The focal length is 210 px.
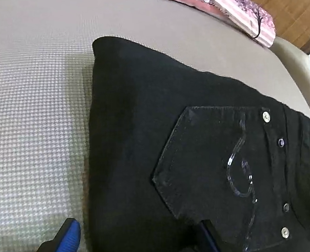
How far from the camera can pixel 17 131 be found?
12.2 centimetres

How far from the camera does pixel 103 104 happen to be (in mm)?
134

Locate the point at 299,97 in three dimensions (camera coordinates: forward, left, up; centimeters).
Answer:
(50.2, -42.8, 10.8)

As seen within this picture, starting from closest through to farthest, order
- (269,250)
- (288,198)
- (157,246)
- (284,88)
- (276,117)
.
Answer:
(157,246), (269,250), (288,198), (276,117), (284,88)

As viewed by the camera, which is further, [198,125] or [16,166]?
[198,125]

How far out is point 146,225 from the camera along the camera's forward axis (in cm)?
10.2

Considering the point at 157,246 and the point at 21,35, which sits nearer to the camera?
the point at 157,246

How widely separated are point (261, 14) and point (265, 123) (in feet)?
1.666

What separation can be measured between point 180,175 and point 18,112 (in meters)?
0.124

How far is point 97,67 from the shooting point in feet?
0.487

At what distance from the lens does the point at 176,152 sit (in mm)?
128

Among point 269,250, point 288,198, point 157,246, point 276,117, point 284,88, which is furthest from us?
point 284,88

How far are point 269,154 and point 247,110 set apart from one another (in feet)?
0.144

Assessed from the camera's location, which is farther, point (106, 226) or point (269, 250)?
point (269, 250)

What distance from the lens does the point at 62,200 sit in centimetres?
11.3

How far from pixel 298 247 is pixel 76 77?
0.258 metres

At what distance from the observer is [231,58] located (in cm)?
34.7

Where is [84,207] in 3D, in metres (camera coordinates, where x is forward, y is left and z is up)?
(0.117, 0.044, -0.050)

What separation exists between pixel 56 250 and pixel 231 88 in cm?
17.3

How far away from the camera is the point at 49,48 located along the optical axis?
6.86 inches

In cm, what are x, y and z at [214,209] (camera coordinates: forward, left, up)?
(12.3, -4.0, -5.3)

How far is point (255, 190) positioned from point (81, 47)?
0.677 feet

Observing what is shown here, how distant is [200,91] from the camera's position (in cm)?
15.7
